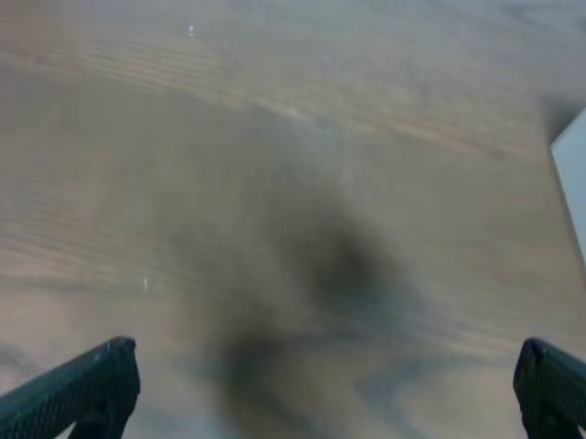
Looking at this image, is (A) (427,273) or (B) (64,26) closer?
(A) (427,273)

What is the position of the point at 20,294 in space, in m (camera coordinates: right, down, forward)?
(-0.175, 0.048, 0.268)

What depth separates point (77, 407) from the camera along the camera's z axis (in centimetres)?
7.7

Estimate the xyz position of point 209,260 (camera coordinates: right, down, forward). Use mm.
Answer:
(-58, 29, 284)

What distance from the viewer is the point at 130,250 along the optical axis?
0.938ft

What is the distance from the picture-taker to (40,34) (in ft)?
1.297

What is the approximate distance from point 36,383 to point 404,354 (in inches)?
8.92

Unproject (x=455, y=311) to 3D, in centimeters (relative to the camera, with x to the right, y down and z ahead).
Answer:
(11.5, 6.5, 27.2)

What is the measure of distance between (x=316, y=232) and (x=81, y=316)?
166mm

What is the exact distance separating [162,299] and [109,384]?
0.189 metres

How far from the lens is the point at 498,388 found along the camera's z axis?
24.6 cm

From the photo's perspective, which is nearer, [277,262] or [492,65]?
[277,262]

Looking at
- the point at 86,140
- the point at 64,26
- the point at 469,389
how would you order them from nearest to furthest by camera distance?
the point at 469,389 → the point at 86,140 → the point at 64,26

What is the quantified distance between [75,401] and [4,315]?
234 mm

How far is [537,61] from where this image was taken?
1.364 ft

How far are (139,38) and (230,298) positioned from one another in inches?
11.25

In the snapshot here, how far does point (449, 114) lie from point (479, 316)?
0.197 m

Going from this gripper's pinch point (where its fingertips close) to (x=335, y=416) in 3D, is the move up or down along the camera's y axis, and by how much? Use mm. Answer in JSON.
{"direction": "down", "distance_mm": 85}

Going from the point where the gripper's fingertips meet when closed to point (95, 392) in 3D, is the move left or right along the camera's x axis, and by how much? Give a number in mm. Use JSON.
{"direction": "left", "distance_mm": 46}

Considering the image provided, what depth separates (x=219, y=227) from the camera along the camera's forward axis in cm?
29.8

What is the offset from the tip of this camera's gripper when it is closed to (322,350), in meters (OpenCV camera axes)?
(0.013, 0.051, 0.161)

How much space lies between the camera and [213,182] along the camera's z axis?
317 millimetres

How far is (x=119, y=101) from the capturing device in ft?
1.167

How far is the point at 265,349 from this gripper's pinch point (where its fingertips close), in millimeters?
170

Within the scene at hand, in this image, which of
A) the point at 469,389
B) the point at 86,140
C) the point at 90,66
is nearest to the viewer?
the point at 469,389

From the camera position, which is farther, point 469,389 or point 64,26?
point 64,26

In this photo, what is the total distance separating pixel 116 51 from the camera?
38.8 centimetres
